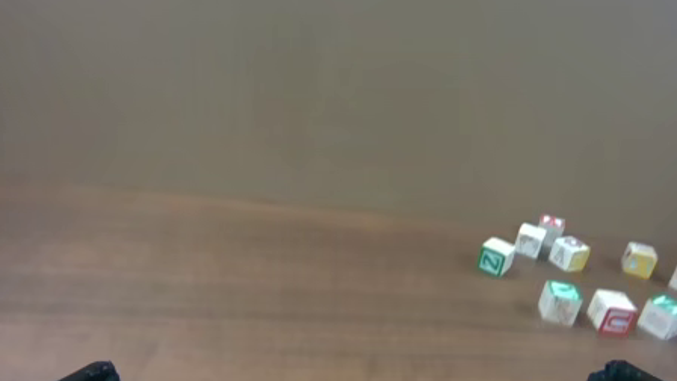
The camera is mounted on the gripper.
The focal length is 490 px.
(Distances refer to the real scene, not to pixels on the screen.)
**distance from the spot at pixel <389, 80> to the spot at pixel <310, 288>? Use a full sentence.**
The segment joining the spot at pixel <389, 80> and the spot at pixel <310, 288> has a length of 26.2 cm.

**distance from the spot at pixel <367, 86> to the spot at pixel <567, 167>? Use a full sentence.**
The segment joining the spot at pixel <367, 86> and the spot at pixel <567, 167> has a length of 28.6 cm.

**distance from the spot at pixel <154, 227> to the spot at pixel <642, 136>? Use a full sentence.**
The segment joining the spot at pixel <154, 227> and the spot at pixel <642, 136> has a length of 61.0 cm.

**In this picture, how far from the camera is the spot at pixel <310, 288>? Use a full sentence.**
Measured from the camera, the spot at pixel <310, 288> is 46.8 cm away.

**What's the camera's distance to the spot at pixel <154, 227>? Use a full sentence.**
The spot at pixel <154, 227> lies at roughly 53.8 cm from the camera.

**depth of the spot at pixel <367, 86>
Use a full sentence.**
Seen from the camera, the spot at pixel <367, 86> lies at a depth of 58.1 cm.

